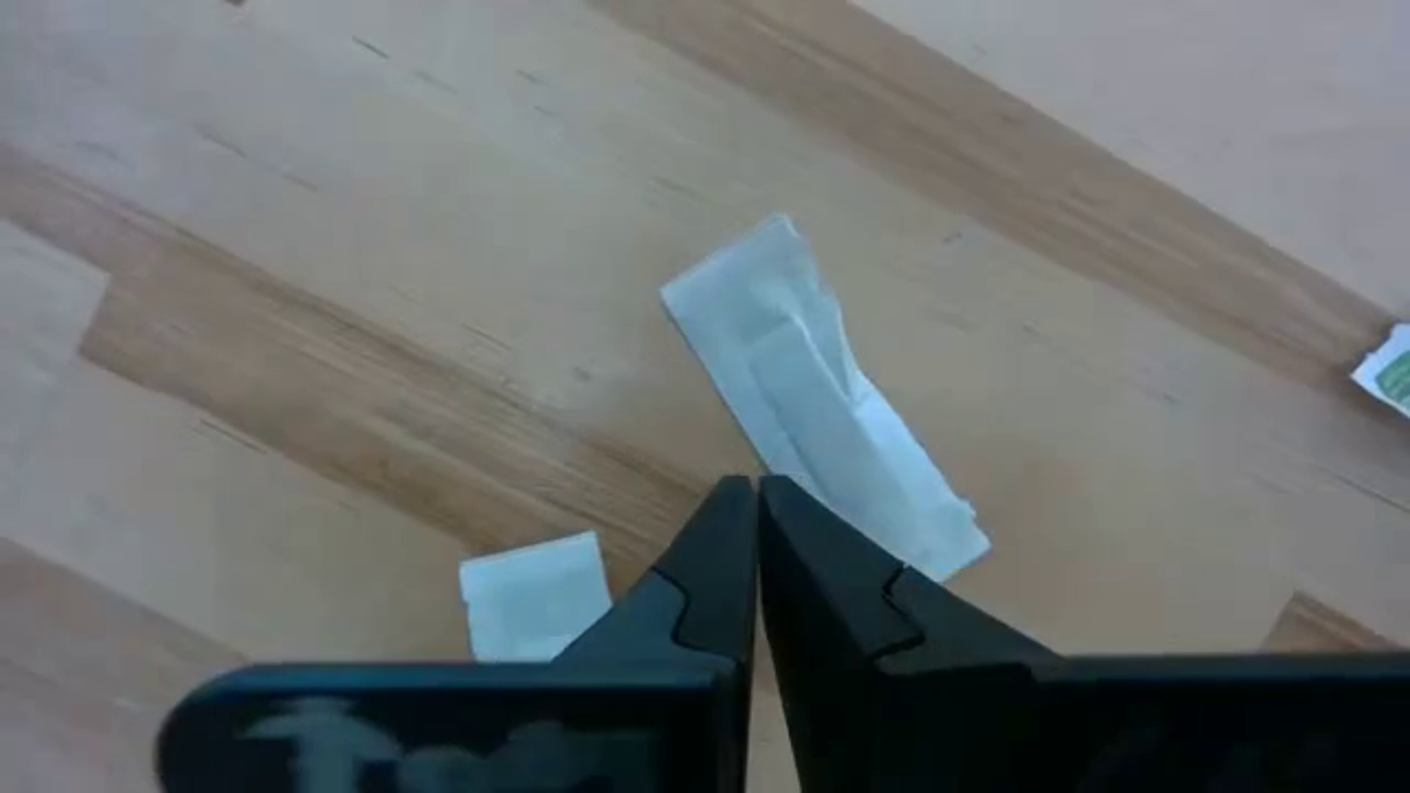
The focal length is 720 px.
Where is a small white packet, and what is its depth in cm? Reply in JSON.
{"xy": [536, 595], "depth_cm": 10.6}
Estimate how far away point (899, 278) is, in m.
0.10
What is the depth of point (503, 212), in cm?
10.2
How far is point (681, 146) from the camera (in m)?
0.10
